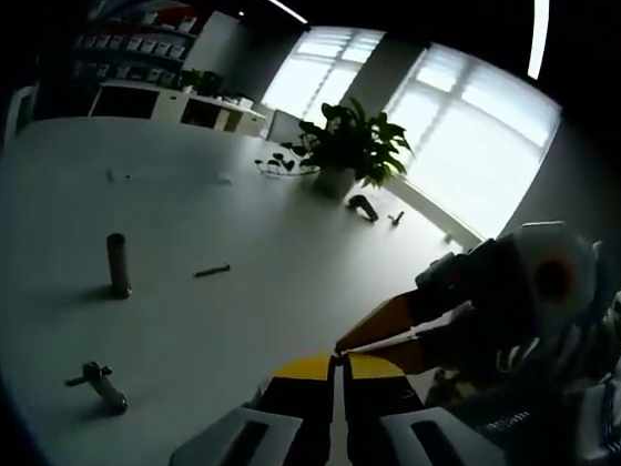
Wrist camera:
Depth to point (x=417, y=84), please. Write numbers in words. seven feet
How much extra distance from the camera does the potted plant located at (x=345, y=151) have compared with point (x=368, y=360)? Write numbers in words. two feet
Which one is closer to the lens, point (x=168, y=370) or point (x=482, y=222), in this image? point (x=168, y=370)
